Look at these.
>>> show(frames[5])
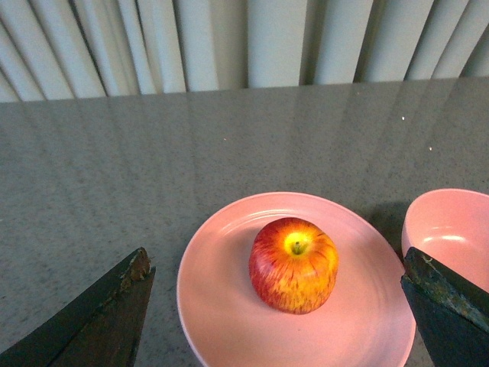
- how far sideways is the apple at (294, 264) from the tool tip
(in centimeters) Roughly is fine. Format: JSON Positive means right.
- {"right_cm": 3}
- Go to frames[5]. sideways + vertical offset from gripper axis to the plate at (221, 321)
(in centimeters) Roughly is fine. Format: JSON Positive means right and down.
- {"right_cm": -3, "down_cm": 15}
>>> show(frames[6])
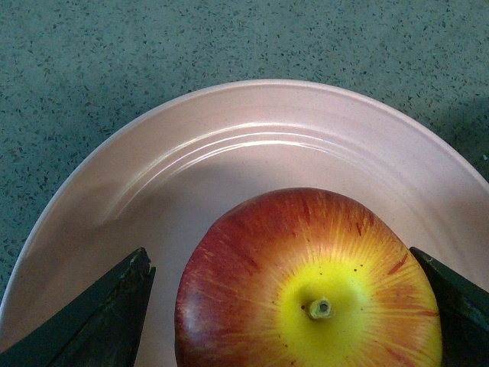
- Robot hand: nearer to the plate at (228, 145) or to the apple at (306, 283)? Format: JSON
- {"estimate": "apple"}
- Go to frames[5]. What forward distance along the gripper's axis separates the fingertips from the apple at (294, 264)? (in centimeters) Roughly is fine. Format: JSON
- {"estimate_cm": 9}
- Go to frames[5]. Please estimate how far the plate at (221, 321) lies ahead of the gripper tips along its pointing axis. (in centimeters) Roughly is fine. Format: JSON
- {"estimate_cm": 8}
